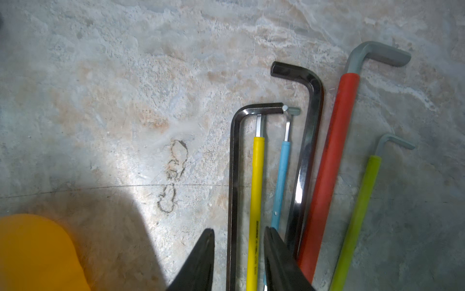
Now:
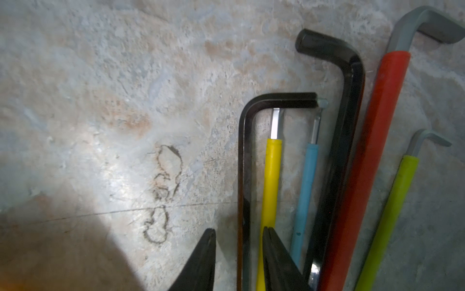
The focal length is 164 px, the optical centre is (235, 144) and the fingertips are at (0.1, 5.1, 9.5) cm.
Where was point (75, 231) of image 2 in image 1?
[113, 197]
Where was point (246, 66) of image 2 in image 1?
[235, 87]
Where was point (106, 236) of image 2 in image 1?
[132, 202]
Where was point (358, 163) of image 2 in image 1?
[323, 158]
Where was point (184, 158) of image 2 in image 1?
[189, 150]
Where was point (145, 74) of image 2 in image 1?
[168, 93]
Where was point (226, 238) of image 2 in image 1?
[217, 214]
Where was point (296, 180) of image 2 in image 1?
[273, 171]
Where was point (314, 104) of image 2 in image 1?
[283, 112]
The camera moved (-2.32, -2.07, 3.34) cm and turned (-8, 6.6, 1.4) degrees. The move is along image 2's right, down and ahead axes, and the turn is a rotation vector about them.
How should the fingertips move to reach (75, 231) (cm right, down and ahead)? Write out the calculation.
In image 1: (113, 197)
Lens distortion: small
Corrected for the turn = (113, 197) rotated by (8, -6.6, -1.4) degrees = (88, 180)
Parallax in y = 180 - 231 = -51 px
Pixels from centre = 180 - 144 = 36 px
Depth = (focal length × move down - pixels from centre × move ahead) / parallax = (164 × (-2.07) - 36 × 3.34) / (-51) = (-339.48 - 120.24) / (-51) = -459.72 / (-51) = 9.0 cm
Right of the camera ≈ -8.8 cm
Down from the camera ≈ 4.5 cm
Offset = (right, down, depth) - fingertips = (-8.8, 4.5, 9.0) - (0.1, 5.1, 9.5) = (-8.9, -0.6, -0.5) cm
Would the fingertips close on that exact spot? no
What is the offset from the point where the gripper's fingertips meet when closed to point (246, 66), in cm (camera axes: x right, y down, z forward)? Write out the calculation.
In image 1: (235, 87)
Lens distortion: small
Corrected for the turn = (235, 87) rotated by (8, -6.6, -1.4) degrees = (214, 60)
Parallax in x = 214 - 246 = -32 px
Pixels from centre = 214 - 235 = -21 px
Depth = (focal length × move right - pixels from centre × move ahead) / parallax = (164 × (-2.32) - (-21) × 3.34) / (-32) = (-380.48 - (-70.14)) / (-32) = -310.34 / (-32) = 9.7 cm
Right of the camera ≈ 0.7 cm
Down from the camera ≈ -4.3 cm
Offset = (right, down, depth) - fingertips = (0.7, -4.3, 9.7) - (0.1, 5.1, 9.5) = (0.6, -9.4, 0.2) cm
Would the fingertips close on that exact spot? no
